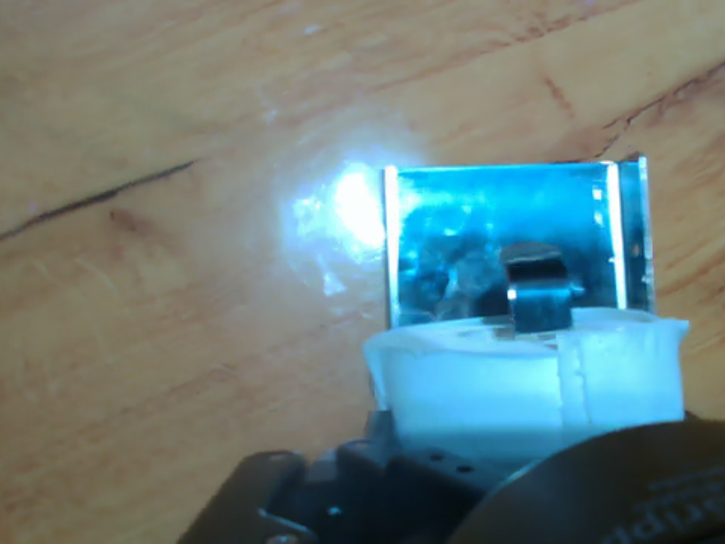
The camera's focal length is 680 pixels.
Question: Could you estimate how far the spot at (x=109, y=218) is from the camera? Tell me briefly.
Answer: Approximately 27.8 cm.

Question: Let me know the depth of the spot at (x=624, y=192). Tell me briefly.
Answer: 27.5 cm, roughly.

Question: Checking: how far is the spot at (x=280, y=313) from my camera right now? Tell me briefly.
Answer: Close to 27.4 cm.

Question: What is the depth value of the spot at (x=293, y=108)? Tell me briefly.
Answer: Approximately 28.1 cm.

Question: How far away does the spot at (x=130, y=395) sit from the point where this was shot? Tell me briefly.
Answer: The spot at (x=130, y=395) sits about 27.1 cm away.

Question: Roughly how far is the spot at (x=219, y=230) from the spot at (x=109, y=218) in the actual scene? Tell me briefly.
Answer: About 4.3 cm apart.

Question: In this picture, how far from the camera is the spot at (x=401, y=98)? Tell me briefly.
Answer: Depth: 28.2 cm.

